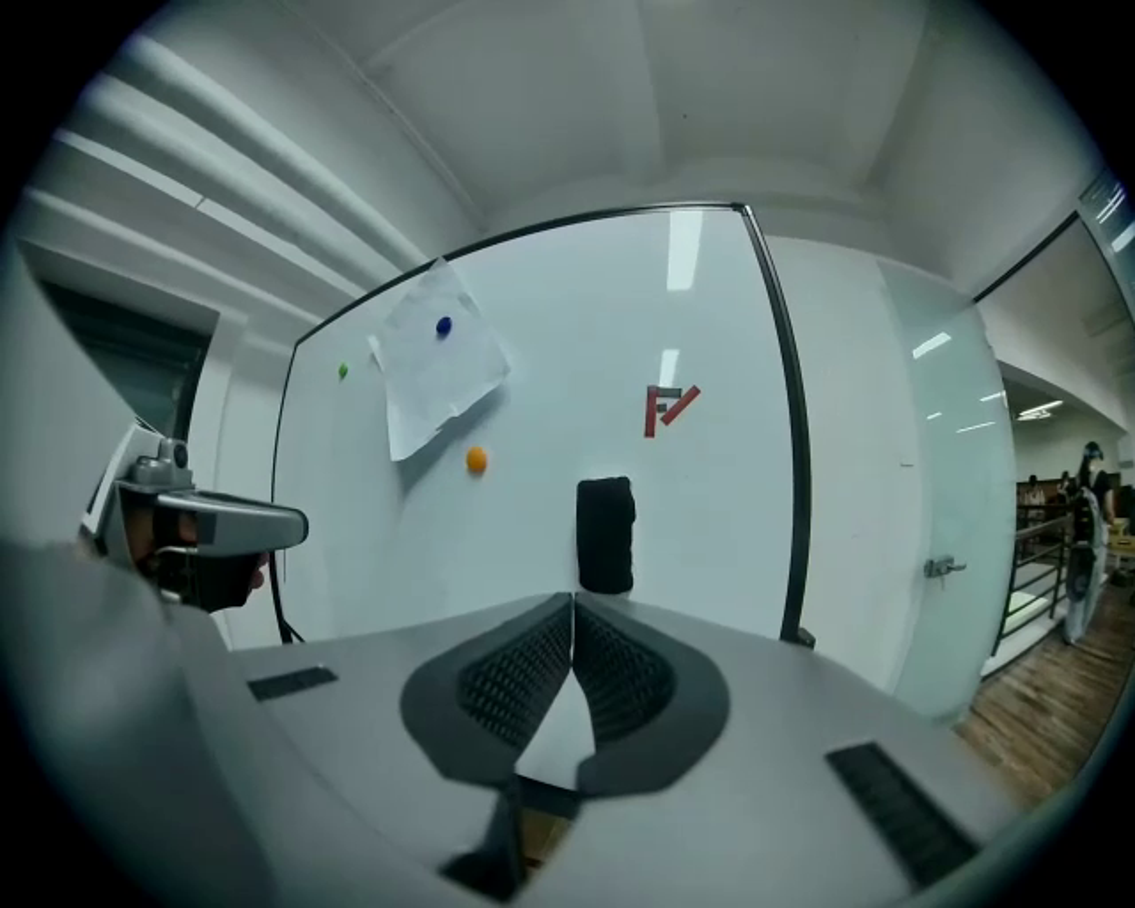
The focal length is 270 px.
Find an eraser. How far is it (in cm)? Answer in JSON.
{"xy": [607, 531], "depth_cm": 25.2}
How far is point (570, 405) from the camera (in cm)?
30.7
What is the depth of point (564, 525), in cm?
29.3
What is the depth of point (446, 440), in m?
0.352
